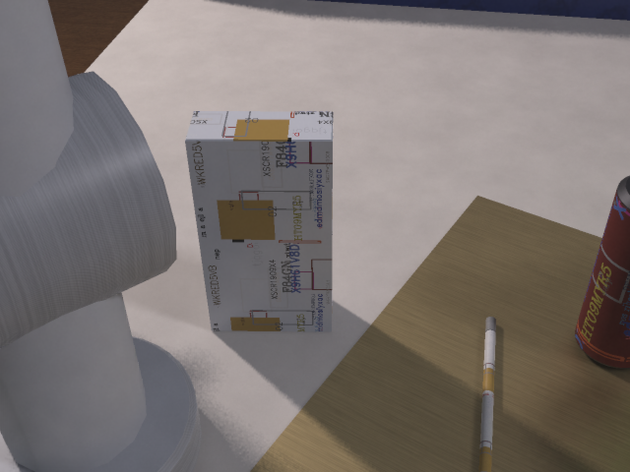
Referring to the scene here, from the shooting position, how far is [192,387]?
0.475m

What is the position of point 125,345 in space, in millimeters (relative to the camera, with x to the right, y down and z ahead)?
(-103, 59, 412)

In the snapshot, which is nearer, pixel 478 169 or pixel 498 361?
pixel 498 361

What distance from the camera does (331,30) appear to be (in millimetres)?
956

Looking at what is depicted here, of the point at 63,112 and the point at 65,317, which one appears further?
the point at 65,317

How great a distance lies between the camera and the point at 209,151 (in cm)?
45.8

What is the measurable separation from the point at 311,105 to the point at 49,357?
19.75 inches

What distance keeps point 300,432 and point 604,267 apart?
221 mm

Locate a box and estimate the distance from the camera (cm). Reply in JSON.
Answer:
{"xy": [264, 217], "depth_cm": 48.8}

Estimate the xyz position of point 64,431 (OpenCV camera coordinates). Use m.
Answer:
(-0.132, 0.103, 0.401)

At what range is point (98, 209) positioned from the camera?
329 millimetres

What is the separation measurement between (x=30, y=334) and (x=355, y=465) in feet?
0.708

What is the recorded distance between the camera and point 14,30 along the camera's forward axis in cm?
28.6

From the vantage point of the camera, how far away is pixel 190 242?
0.636m

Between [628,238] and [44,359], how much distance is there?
1.108ft

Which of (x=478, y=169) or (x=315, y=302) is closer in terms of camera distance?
(x=315, y=302)

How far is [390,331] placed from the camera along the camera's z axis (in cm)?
55.3

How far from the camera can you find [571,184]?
695mm
